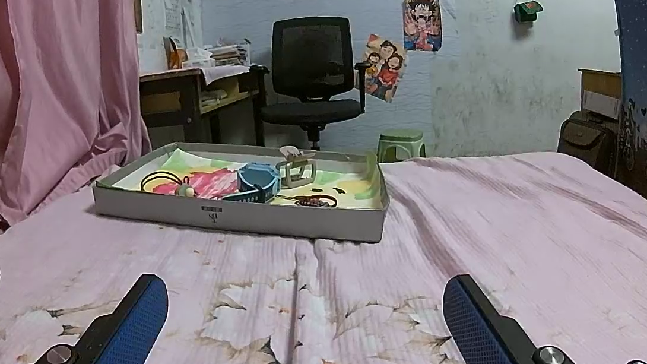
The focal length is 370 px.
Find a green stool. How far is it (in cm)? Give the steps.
Position in the image: (403, 143)
Endpoints: (376, 148), (424, 142)
Apparent span = sqrt((424 - 376)^2 + (148 - 142)^2) = 48 px
True span ≈ 27.2 cm
Depth = focal length * true span / apparent span = 370 * 27.2 / 48 = 209.7 cm
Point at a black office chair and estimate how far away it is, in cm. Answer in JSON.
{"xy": [311, 75], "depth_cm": 197.9}
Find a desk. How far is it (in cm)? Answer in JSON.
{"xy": [193, 98], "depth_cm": 112.8}
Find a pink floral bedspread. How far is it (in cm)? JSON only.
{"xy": [359, 342], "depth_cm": 21.2}
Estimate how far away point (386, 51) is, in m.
2.10
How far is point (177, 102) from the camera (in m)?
1.13
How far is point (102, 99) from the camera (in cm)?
102.1
